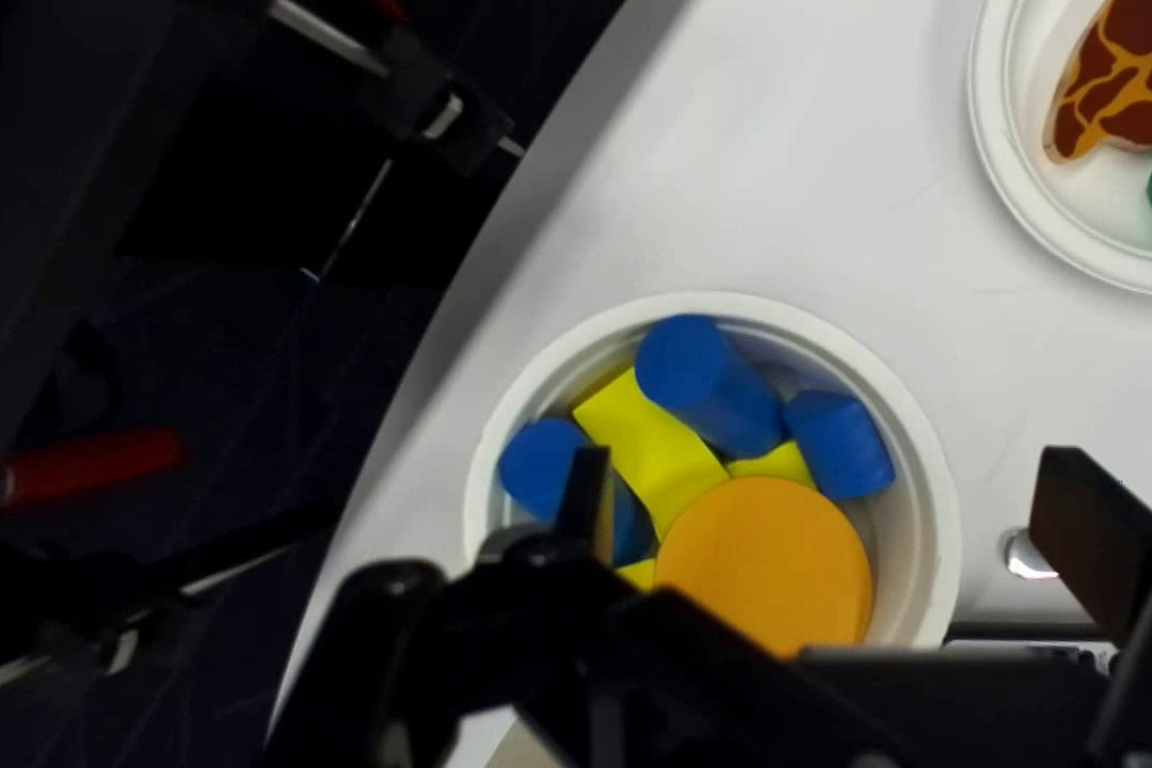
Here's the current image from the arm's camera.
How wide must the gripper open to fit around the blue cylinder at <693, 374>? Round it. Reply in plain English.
3 cm, roughly.
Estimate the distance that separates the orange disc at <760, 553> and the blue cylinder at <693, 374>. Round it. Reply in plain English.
Around 6 cm, point to point.
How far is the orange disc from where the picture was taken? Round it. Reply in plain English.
Its depth is about 25 cm.
